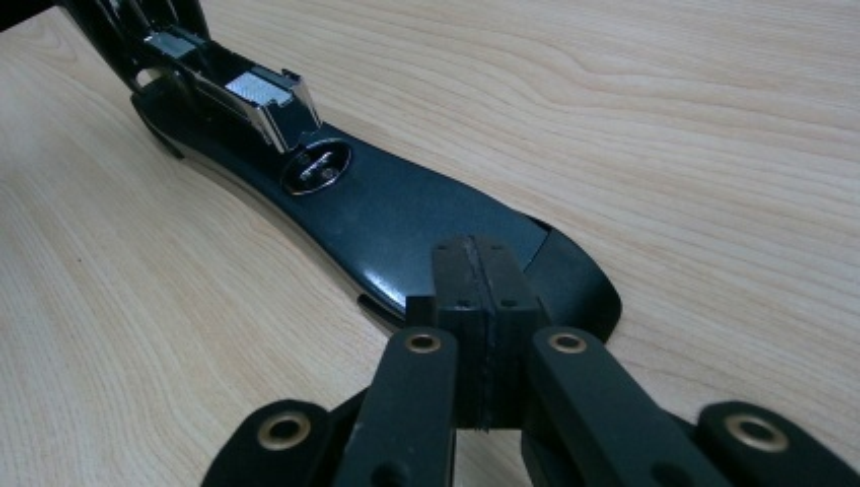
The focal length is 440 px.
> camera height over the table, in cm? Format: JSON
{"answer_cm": 11.5}
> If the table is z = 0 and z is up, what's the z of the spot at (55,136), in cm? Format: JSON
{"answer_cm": 0.0}
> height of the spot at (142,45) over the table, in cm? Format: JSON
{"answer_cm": 4.4}
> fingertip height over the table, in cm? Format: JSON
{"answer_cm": 2.2}
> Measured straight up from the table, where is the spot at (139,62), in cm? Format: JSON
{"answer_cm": 3.8}
